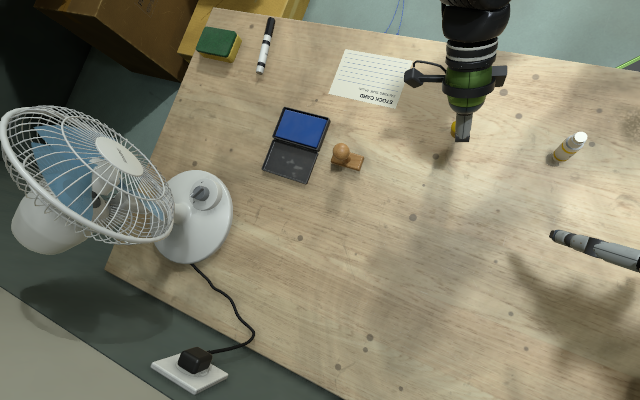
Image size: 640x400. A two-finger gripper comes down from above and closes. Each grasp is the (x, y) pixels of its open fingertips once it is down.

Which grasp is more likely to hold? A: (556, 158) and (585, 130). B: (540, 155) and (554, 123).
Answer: A

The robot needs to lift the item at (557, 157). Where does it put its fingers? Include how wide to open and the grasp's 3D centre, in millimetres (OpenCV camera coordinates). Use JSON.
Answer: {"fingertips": [[559, 135], [585, 154]], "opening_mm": 46, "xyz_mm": [386, -84, 550]}

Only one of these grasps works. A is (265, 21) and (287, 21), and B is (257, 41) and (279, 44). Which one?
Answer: B

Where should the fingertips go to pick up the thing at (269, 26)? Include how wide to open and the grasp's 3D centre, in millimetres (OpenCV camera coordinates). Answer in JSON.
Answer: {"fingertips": [[257, 47], [277, 43]], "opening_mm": 51, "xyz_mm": [-121, -356, 827]}

